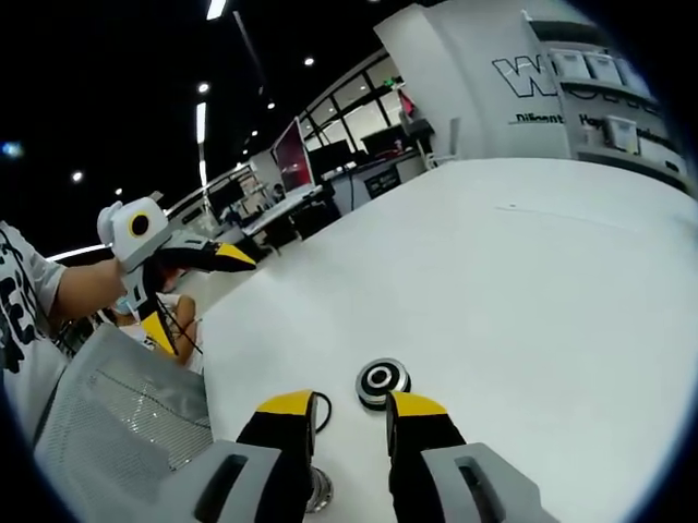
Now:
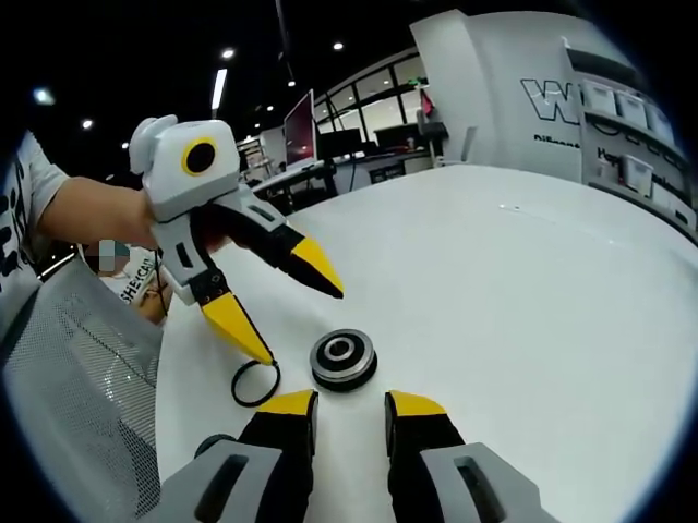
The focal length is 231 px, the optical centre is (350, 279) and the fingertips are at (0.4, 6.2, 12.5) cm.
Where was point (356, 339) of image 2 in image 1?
[391, 367]
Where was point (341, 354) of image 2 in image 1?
[382, 381]
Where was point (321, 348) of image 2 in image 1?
[364, 377]
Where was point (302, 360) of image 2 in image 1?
[350, 389]
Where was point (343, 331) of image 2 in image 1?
[379, 361]
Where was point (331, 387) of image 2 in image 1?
[375, 408]
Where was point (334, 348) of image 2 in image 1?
[375, 376]
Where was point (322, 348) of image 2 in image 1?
[365, 377]
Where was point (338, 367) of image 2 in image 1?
[381, 392]
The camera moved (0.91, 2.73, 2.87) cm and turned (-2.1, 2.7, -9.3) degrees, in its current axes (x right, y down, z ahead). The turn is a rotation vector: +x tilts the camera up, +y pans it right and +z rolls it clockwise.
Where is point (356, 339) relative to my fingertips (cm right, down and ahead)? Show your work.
In image 1: (391, 367)
Lens distortion: too large to triangulate
Depth by eye ≈ 14.7 cm
Right of the camera = (x - centre x) * depth / focal length = (356 - 350) * 14.7 / 231 = 0.4 cm
Down from the camera = (y - centre y) * depth / focal length = (339 - 279) * 14.7 / 231 = 3.8 cm
Offset = (right, down, depth) - fingertips = (0.4, 3.8, 14.7) - (0.4, 6.2, 12.5) = (0.0, -2.4, 2.2) cm
If I closed now, would that point be between the fingertips? no
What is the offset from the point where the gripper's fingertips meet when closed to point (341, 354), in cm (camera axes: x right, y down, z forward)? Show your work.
In image 1: (382, 381)
Lens distortion: too large to triangulate
Depth by eye ≈ 13.9 cm
Right of the camera ≈ -0.6 cm
Down from the camera ≈ 4.7 cm
Offset = (right, down, depth) - fingertips = (-0.6, 4.7, 13.9) - (0.4, 6.2, 12.5) = (-1.0, -1.5, 1.4) cm
If I closed now, would that point be between the fingertips? maybe
